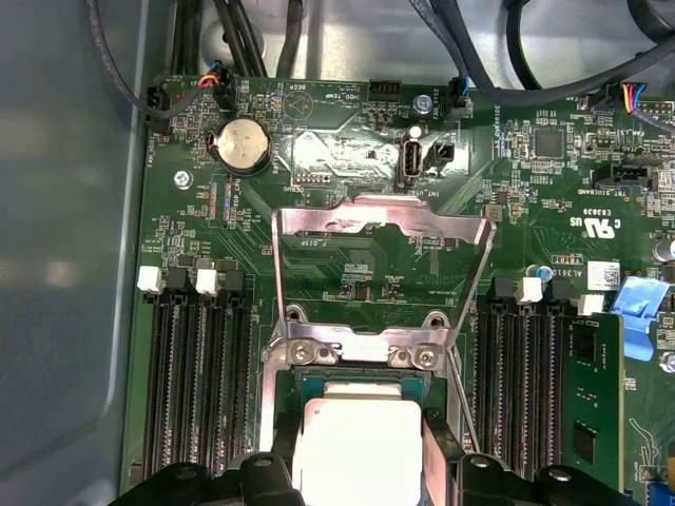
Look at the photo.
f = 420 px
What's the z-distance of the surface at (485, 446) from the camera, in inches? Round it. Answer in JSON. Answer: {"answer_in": 6}
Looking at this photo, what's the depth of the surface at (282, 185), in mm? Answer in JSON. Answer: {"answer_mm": 167}
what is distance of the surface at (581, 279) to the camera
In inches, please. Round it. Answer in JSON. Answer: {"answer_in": 6}
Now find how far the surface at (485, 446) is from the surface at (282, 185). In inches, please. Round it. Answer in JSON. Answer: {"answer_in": 5}
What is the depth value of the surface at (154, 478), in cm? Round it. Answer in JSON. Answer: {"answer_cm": 10}
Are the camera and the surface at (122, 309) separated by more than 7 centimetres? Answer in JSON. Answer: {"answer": true}
